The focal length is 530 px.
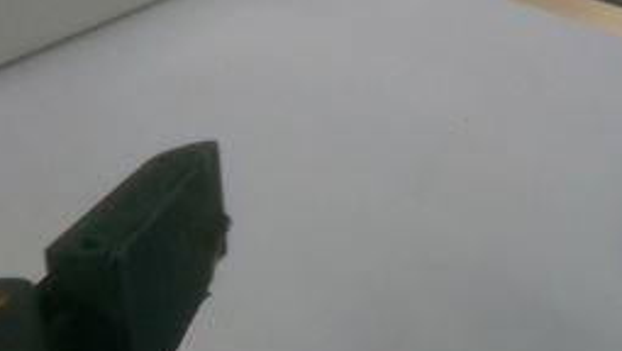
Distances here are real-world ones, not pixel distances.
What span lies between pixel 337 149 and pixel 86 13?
0.702ft

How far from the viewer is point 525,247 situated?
0.796 ft

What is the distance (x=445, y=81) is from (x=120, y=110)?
201 millimetres

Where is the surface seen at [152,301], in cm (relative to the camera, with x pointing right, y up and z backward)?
(-2.0, -1.6, -7.2)

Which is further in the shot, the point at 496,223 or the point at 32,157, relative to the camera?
the point at 32,157

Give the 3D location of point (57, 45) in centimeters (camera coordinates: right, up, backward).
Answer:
(-17.2, 9.0, -38.0)

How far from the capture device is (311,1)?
41.9cm

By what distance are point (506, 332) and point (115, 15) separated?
34.0cm

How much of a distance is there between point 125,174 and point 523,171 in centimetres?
21.0

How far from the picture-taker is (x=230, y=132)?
0.310 meters

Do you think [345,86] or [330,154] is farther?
[345,86]

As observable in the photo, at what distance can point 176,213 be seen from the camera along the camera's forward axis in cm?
7.7

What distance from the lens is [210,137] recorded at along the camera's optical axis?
0.309 metres

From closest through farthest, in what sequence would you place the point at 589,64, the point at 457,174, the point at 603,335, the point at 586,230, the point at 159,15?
the point at 603,335 → the point at 586,230 → the point at 457,174 → the point at 589,64 → the point at 159,15

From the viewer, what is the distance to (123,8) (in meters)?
0.400

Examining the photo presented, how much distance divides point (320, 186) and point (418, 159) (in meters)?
0.056

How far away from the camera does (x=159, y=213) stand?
73 mm

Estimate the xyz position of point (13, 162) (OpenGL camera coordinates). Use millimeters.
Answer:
(-155, 8, -300)

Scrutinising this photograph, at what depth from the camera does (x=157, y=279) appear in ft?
0.238

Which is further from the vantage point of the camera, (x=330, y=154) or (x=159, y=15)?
(x=159, y=15)

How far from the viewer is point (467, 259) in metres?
0.241

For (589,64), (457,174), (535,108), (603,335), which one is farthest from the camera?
(589,64)

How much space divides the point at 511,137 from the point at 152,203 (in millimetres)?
263
